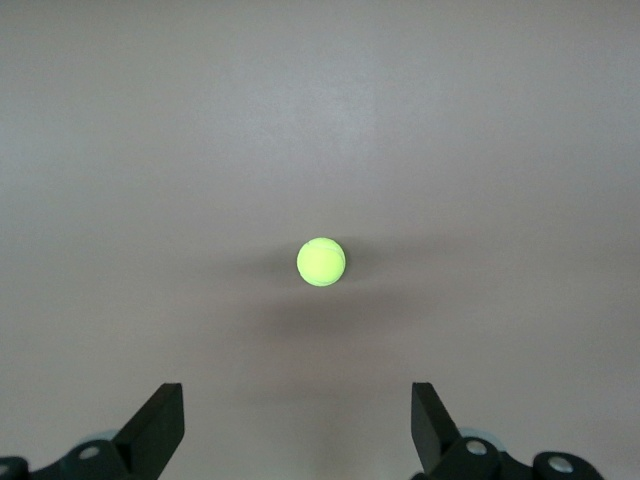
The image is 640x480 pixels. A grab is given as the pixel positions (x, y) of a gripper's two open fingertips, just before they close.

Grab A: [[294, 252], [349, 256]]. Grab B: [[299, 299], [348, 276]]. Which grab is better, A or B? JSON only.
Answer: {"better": "A", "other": "slips"}

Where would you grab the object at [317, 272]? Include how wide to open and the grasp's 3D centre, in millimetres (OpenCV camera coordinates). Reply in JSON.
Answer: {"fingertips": [[290, 256], [351, 264]], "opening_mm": 81, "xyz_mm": [-2, 21, 510]}

